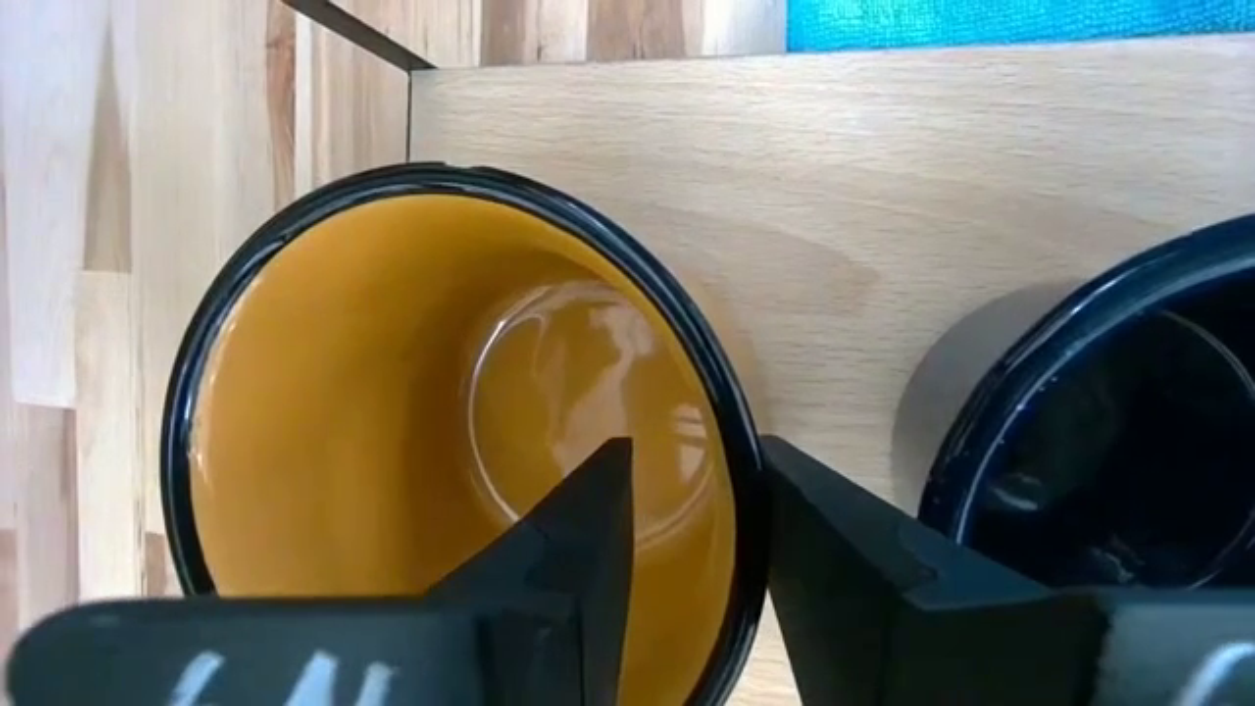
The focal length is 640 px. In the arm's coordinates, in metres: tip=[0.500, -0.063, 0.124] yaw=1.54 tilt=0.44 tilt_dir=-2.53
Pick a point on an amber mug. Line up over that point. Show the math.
Amber mug: pixel (395, 395)
Going straight down, the gripper lands at: (747, 418)
Gap right in the picture ≈ -0.072 m
Gap up in the picture ≈ 0.008 m
Picture right, in the arm's axes = (cos(yaw), sin(yaw)) = (cos(1.54), sin(1.54)) = (0.031, 1.000)
Picture up, in the arm's axes = (-sin(yaw), cos(yaw)) = (-1.000, 0.031)
Move = gap right × picture right + gap up × picture up = -0.072 × (0.031, 1.000) + 0.008 × (-1.000, 0.031) = (-0.010, -0.072) m
Target = tip + move = (0.500, -0.063) + (-0.010, -0.072) = (0.490, -0.135) m
Length of the move = √((-0.010)² + (-0.072)²) = 0.073 m
Lined up already (within 0.02 m)? 0.073 ≥ 0.02, so no
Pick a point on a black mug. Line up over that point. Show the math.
Black mug: pixel (1118, 452)
Going straight down, the gripper lands at: (747, 418)
Gap right in the picture ≈ 0.094 m
Gap up in the picture ≈ -0.006 m
Picture right, in the arm's axes = (cos(yaw), sin(yaw)) = (cos(1.54), sin(1.54)) = (0.031, 1.000)
Picture up, in the arm's axes = (-sin(yaw), cos(yaw)) = (-1.000, 0.031)
Move = gap right × picture right + gap up × picture up = 0.094 × (0.031, 1.000) + (-0.006) × (-1.000, 0.031) = (0.009, 0.094) m
Target = tip + move = (0.500, -0.063) + (0.009, 0.094) = (0.509, 0.031) m
Length of the move = √(0.009² + 0.094²) = 0.094 m
Lined up already (within 0.02 m)? 0.094 ≥ 0.02, so no
